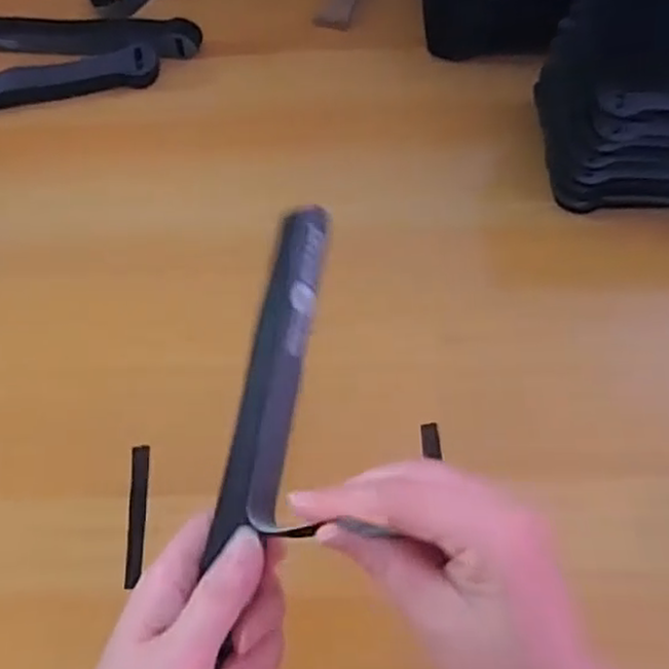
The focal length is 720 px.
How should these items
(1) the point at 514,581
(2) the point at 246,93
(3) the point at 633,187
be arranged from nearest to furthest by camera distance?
1. (1) the point at 514,581
2. (3) the point at 633,187
3. (2) the point at 246,93

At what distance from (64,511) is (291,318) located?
206 mm

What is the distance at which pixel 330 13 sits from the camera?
550 mm

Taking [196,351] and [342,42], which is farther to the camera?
[342,42]

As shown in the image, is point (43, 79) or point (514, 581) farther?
point (43, 79)

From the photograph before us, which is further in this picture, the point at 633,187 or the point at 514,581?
the point at 633,187

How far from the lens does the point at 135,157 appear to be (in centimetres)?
50.0

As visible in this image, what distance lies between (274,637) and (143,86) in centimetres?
37.7

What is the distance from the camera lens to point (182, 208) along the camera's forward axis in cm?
50.8

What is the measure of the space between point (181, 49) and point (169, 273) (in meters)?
0.168

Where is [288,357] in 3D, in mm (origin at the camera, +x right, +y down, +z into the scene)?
(-21, 9, 321)

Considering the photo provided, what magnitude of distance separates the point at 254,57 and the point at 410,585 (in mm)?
404

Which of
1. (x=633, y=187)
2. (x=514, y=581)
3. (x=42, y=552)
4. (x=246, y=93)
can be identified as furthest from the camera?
(x=246, y=93)

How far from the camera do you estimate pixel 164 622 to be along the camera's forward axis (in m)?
0.296

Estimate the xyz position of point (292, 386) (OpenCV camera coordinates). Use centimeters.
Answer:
(-1.9, 2.2, 32.4)

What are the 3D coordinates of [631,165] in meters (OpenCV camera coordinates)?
(0.172, -0.100, 0.439)

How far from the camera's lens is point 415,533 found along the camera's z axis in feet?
0.918

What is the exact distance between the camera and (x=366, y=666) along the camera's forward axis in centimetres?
32.3

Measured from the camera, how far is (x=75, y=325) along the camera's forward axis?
17.97 inches

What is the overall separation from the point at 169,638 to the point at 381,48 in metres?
0.431

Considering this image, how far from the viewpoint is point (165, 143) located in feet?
1.670

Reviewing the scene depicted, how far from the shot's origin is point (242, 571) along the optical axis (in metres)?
0.301
